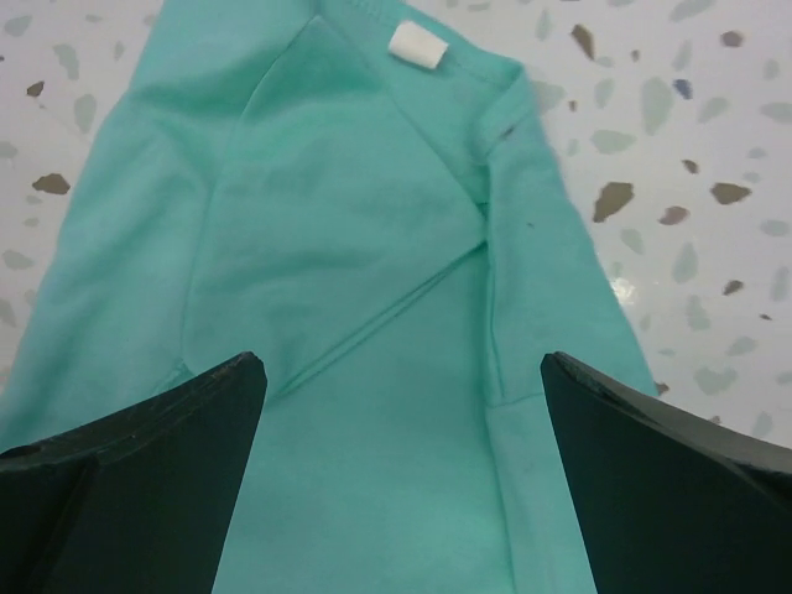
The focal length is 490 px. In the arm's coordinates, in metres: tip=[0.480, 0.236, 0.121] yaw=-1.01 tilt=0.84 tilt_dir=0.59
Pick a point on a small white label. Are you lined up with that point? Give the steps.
Small white label: at (413, 43)
Going straight down, the gripper lands at: (410, 332)
Gap right in the picture ≈ 0.002 m
Gap up in the picture ≈ 0.142 m
Picture right, in the arm's axes = (cos(yaw), sin(yaw)) = (cos(-1.01), sin(-1.01)) = (0.532, -0.847)
Picture up, in the arm's axes = (-sin(yaw), cos(yaw)) = (0.847, 0.532)
Move = gap right · picture right + gap up · picture up = 0.002 · (0.532, -0.847) + 0.142 · (0.847, 0.532) = (0.121, 0.074) m
Target = tip + move = (0.480, 0.236) + (0.121, 0.074) = (0.601, 0.310) m
Distance to move = √(0.121² + 0.074²) = 0.142 m
Lined up (within 0.02 m)? 0.142 ≥ 0.02, so no
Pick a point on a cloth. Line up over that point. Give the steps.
Cloth: at (334, 209)
Going straight down, the gripper lands at: (410, 332)
Gap right in the picture ≈ -0.039 m
Gap up in the picture ≈ 0.062 m
Picture right, in the arm's axes = (cos(yaw), sin(yaw)) = (cos(-1.01), sin(-1.01)) = (0.532, -0.847)
Picture up, in the arm's axes = (-sin(yaw), cos(yaw)) = (0.847, 0.532)
Move = gap right · picture right + gap up · picture up = -0.039 · (0.532, -0.847) + 0.062 · (0.847, 0.532) = (0.032, 0.066) m
Target = tip + move = (0.480, 0.236) + (0.032, 0.066) = (0.512, 0.302) m
Distance to move = √(0.032² + 0.066²) = 0.073 m
Lined up before the move (within 0.02 m)? 0.073 ≥ 0.02, so no
